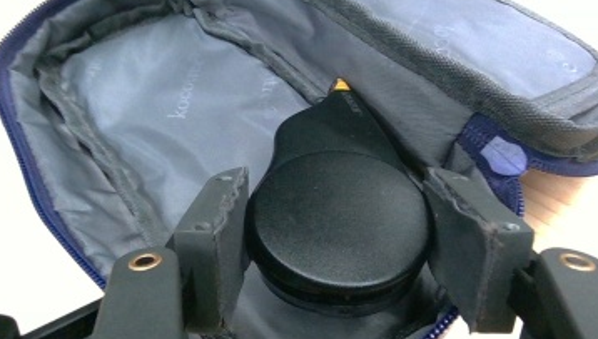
- Ranking the round black case near [338, 224] and the open pouch near [121, 99] by distance from the camera, which comes out farther?
- The open pouch
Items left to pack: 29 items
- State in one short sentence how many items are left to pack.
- There are 29 items left to pack.
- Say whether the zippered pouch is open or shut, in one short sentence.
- The zippered pouch is open.
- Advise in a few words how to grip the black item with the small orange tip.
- Grip its rounded sides gently.
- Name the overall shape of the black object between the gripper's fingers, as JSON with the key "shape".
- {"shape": "teardrop"}
